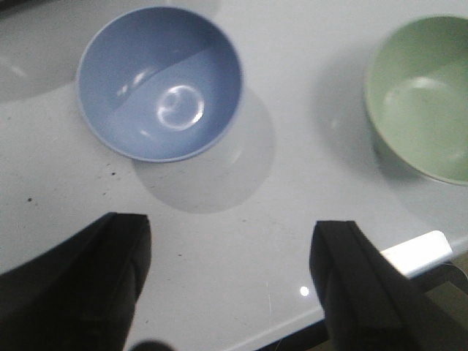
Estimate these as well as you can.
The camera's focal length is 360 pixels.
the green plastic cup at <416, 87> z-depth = 13.0 inches
